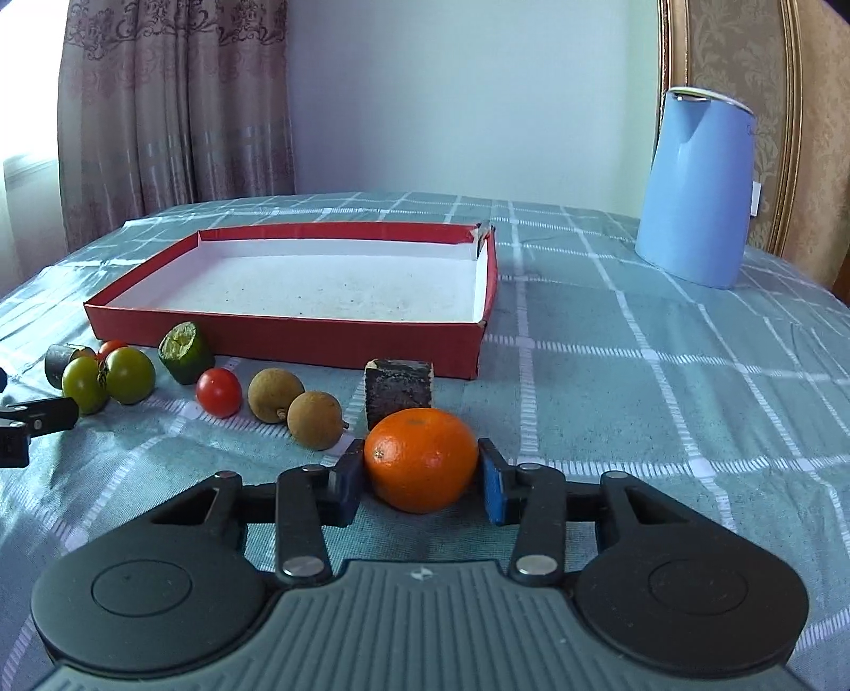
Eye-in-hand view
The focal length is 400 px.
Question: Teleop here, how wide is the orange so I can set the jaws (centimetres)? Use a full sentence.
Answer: To fit around the orange, the fingers should spread 3.5 centimeters.

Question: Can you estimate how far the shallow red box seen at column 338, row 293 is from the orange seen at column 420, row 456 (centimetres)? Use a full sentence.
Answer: The distance separating the orange seen at column 420, row 456 and the shallow red box seen at column 338, row 293 is roughly 22.4 centimeters.

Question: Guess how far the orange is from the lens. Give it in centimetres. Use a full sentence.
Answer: The scene depth at the orange is 11.5 centimeters.

